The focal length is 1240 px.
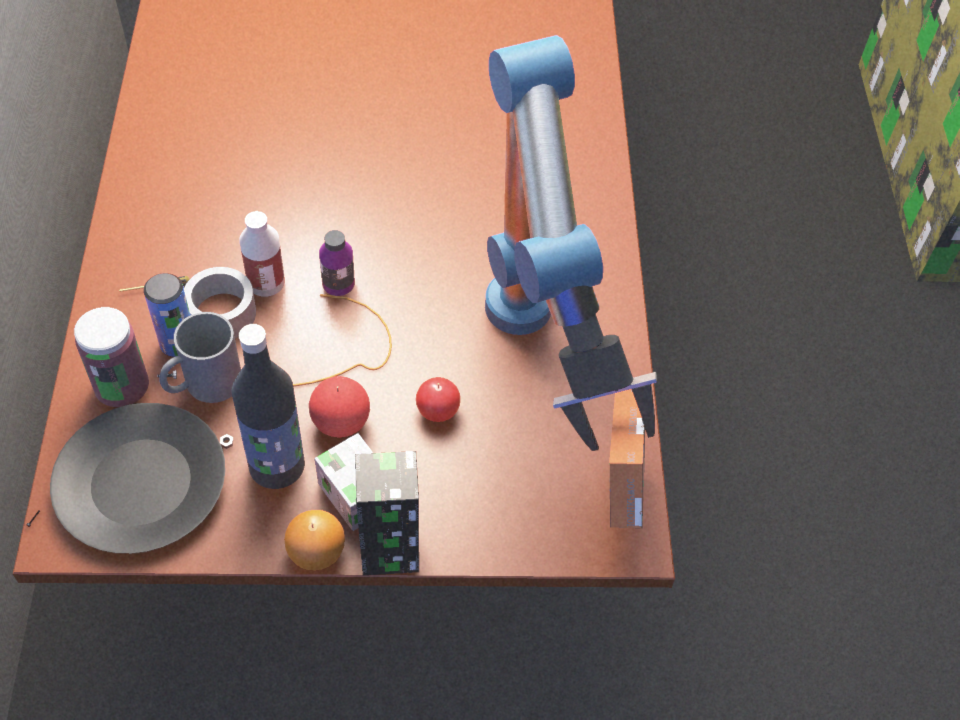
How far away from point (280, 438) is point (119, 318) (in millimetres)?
283

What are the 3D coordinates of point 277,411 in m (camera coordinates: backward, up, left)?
(-1.516, -0.063, 0.248)

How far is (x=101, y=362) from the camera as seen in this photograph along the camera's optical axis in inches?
64.18

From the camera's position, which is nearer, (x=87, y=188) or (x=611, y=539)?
(x=611, y=539)

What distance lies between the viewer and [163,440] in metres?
1.694

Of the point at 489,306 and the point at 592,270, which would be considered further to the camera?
the point at 489,306

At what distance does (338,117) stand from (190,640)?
3.643 ft

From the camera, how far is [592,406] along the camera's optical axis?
1759 millimetres

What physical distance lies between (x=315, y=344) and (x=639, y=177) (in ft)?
5.464

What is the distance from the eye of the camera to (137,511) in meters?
1.632

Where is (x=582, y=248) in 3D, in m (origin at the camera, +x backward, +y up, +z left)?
(-1.448, 0.130, -0.120)

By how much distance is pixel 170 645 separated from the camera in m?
2.479

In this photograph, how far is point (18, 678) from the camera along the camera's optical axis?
2429mm

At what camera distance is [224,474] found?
64.90 inches

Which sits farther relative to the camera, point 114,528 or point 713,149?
point 713,149

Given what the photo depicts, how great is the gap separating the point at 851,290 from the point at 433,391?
1706mm

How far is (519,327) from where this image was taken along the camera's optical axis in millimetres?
1806
